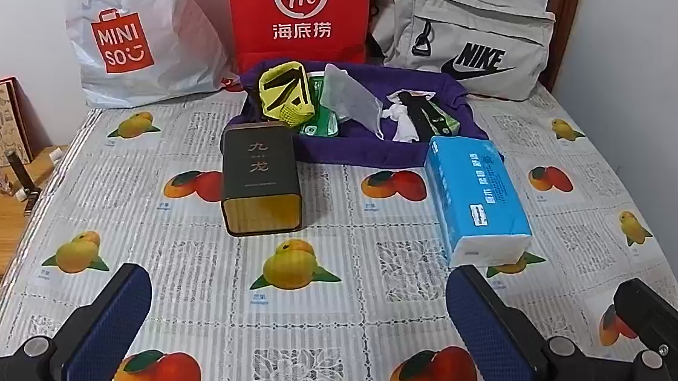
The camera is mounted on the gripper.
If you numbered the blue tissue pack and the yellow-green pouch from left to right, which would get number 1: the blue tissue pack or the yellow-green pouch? The yellow-green pouch
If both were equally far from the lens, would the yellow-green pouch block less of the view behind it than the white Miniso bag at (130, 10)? Yes
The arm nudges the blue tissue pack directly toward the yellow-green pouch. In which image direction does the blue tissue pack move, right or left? Left
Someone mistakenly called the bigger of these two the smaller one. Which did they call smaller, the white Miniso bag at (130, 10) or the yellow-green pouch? The white Miniso bag
